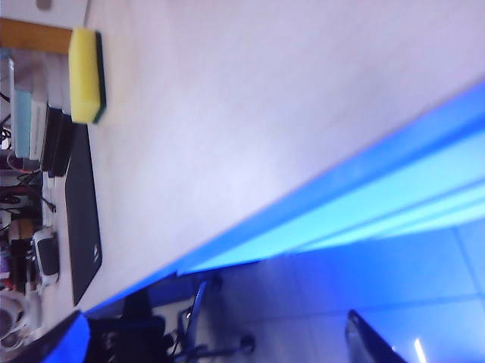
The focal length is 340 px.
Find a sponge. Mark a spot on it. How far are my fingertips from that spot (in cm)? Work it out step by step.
Where the fingertips would meet: pixel (214, 314), depth ≈ 9.6 cm
Sponge: pixel (86, 72), depth ≈ 43.4 cm
Forward = object depth - fingertip depth = 43.4 - 9.6 = 33.8 cm
Right of the fingertips ≈ -19.2 cm
Down from the fingertips ≈ -17.3 cm
Straight-line distance = √(forward² + right² + down²) = √(33.8² + (-19.2)² + (-17.3)²) = 42.5 cm
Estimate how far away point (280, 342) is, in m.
1.341
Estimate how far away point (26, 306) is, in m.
1.808
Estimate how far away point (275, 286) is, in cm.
136.2
